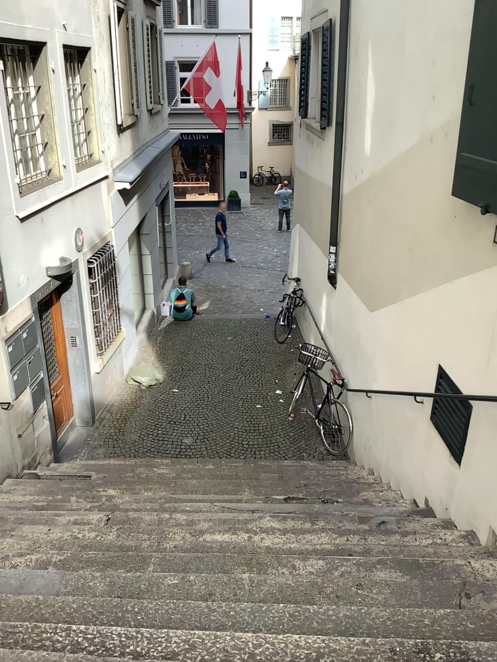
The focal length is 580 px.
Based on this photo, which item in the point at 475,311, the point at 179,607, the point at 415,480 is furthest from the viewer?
the point at 415,480

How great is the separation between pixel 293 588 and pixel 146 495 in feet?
7.64

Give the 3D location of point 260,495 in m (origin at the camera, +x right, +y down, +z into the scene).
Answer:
(0.10, 1.32, 4.63)

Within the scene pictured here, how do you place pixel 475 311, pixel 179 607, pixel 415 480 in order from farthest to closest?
pixel 415 480
pixel 475 311
pixel 179 607

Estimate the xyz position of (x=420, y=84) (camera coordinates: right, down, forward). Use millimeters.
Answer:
(1203, -1724, 3989)

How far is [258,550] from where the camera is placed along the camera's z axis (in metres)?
3.11

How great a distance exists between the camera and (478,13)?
3054 mm

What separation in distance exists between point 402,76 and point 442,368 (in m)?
2.12

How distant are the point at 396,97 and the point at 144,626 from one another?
3.82 metres

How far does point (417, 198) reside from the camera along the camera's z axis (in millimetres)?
4260

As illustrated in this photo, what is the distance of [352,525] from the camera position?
370 centimetres

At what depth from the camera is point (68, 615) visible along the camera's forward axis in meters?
2.25

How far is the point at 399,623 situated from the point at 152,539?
5.29 feet

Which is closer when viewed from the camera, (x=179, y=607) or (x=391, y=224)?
(x=179, y=607)

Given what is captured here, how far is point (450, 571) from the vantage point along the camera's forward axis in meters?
2.82

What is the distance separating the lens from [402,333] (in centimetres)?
471

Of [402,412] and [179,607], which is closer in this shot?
[179,607]

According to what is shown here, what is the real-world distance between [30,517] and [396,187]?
361cm

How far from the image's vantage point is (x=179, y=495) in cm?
463

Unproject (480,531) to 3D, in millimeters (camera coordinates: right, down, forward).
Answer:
(1358, 1173, 3409)

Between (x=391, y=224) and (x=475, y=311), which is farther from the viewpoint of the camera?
(x=391, y=224)

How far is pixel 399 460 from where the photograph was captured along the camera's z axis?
4.85 meters

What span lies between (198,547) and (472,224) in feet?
8.19
